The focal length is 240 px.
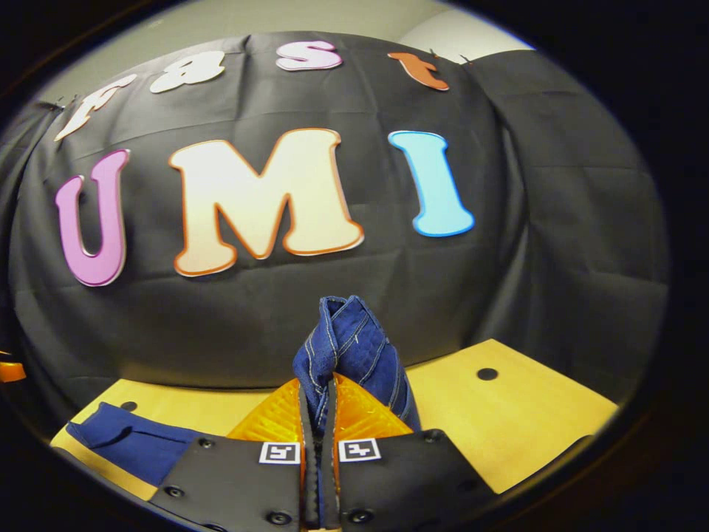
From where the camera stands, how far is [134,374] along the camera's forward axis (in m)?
0.374

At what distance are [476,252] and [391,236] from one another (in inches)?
10.18

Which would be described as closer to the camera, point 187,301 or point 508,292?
point 187,301

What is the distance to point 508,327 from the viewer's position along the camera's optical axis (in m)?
0.637

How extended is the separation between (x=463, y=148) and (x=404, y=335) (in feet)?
1.850

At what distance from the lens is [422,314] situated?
1.778ft

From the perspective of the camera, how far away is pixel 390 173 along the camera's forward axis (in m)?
0.459

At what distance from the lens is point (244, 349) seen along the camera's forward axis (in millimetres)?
452

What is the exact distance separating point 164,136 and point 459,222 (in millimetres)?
736

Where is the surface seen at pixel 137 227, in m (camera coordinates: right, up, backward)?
(-0.464, 0.102, -0.344)

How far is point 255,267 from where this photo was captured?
43.2 centimetres

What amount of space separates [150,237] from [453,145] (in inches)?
29.85

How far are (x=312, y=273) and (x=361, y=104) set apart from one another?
17.86 inches

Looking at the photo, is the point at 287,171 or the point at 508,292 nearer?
the point at 287,171

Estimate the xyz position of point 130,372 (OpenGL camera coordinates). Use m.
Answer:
(-0.621, -0.348, -0.369)

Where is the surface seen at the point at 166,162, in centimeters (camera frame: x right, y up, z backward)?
(-39.3, 26.4, -34.2)

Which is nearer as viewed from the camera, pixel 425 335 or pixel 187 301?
pixel 187 301

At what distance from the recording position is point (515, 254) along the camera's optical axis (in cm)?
61.0

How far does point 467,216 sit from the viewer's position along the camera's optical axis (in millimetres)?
529

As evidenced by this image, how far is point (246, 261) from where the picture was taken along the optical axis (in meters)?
0.423

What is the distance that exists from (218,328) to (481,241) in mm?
683
